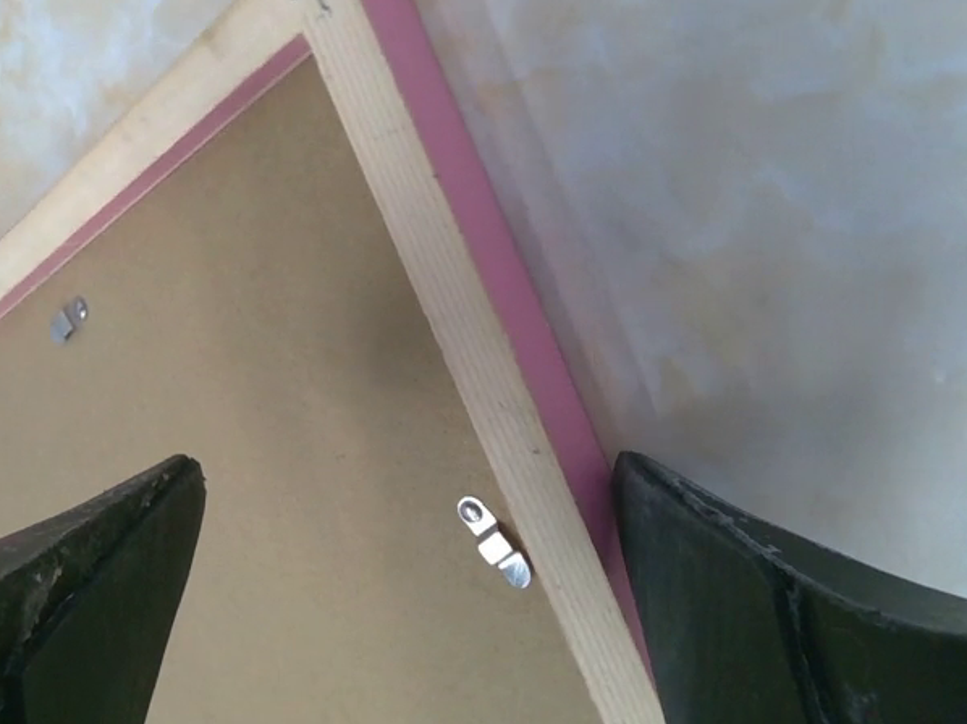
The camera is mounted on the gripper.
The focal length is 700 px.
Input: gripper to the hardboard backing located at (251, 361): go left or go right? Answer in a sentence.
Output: From the hand's current position, the hardboard backing located at (251, 361) is to the left.
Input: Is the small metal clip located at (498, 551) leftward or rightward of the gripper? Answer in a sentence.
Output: Horizontally, the small metal clip located at (498, 551) is offset from the gripper to the right.
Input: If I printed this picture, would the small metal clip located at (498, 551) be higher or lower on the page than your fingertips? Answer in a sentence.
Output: In the picture, the small metal clip located at (498, 551) appears lower than the fingertips.
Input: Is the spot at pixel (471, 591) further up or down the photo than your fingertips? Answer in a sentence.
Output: The spot at pixel (471, 591) is further down in the photo.
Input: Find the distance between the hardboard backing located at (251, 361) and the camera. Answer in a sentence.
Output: Measured from the camera, the hardboard backing located at (251, 361) is 20 cm away.
